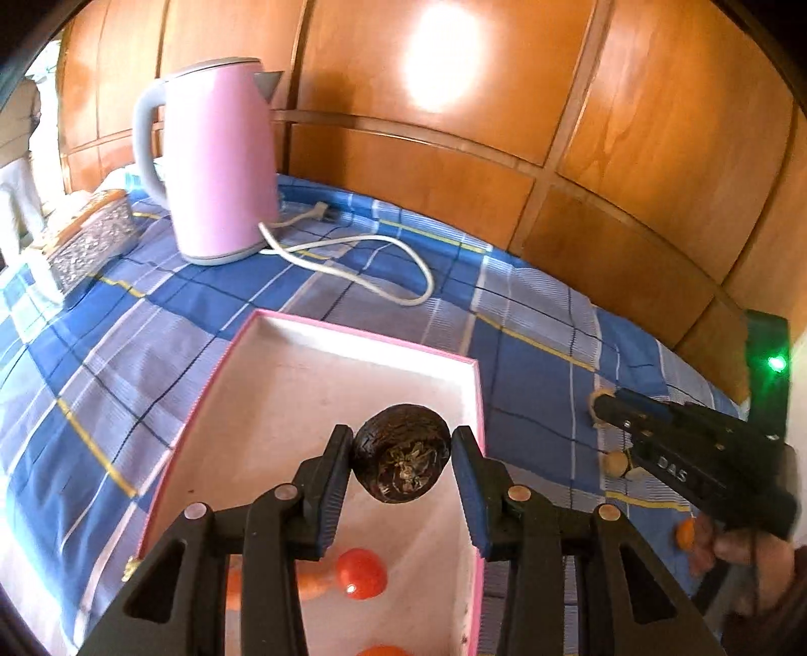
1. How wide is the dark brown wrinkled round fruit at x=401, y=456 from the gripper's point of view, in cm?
4.1cm, roughly.
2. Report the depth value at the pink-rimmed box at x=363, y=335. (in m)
I'd say 0.242m.
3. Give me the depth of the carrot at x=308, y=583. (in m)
Close to 0.126m.
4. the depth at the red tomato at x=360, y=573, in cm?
Somewhere near 13.2cm.
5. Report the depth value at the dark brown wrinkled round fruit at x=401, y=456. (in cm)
Somewhere near 10.8cm.
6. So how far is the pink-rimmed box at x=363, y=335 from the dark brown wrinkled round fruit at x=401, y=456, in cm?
The distance is about 14.6cm.
